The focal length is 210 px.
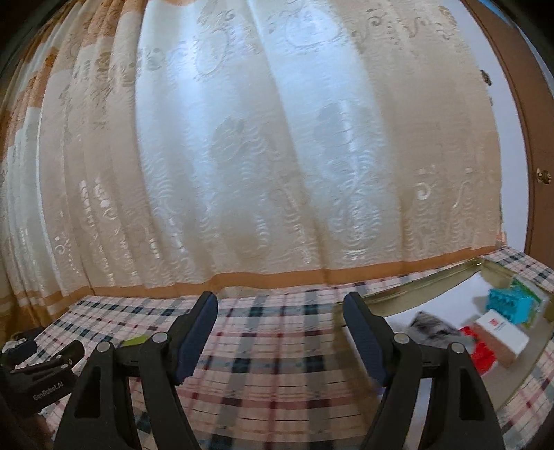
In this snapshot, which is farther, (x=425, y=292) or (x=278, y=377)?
(x=425, y=292)

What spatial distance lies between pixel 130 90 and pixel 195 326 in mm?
433

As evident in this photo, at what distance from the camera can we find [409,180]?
297 millimetres

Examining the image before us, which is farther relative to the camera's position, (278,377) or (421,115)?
(421,115)

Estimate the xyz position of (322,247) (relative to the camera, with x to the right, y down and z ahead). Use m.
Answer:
(0.070, 0.014, 0.345)

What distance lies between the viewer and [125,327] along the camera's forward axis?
10.97 inches

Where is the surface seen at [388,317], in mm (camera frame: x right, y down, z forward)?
(139, 101, 234)

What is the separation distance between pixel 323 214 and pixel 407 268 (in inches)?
7.54

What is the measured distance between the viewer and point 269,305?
0.327 metres

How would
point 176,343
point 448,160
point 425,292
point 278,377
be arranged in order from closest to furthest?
point 176,343
point 278,377
point 425,292
point 448,160

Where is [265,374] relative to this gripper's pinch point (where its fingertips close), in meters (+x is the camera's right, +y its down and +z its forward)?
(-0.016, 0.109, 0.066)

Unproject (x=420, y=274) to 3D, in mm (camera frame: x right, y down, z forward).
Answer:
(257, 66, 322)

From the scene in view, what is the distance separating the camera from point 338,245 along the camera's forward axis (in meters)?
0.337

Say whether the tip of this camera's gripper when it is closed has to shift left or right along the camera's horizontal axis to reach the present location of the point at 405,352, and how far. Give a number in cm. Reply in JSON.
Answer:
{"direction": "right", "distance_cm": 4.6}

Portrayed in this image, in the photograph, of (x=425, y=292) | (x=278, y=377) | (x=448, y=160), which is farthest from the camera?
(x=448, y=160)

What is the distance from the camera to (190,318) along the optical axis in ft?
0.273

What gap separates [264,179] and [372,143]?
0.560 feet

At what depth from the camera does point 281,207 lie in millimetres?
314

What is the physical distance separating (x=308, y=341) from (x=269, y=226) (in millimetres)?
180

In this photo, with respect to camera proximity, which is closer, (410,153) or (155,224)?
(410,153)

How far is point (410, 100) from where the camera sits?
250 millimetres

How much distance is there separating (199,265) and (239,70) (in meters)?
0.337

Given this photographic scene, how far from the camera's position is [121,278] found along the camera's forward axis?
1.252ft

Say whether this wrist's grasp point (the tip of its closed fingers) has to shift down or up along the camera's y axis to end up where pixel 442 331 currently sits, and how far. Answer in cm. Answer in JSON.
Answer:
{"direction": "down", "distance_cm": 3.5}

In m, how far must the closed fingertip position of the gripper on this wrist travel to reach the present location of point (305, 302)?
0.208

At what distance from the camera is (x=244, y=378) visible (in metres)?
0.191

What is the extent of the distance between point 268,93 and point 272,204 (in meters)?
0.172
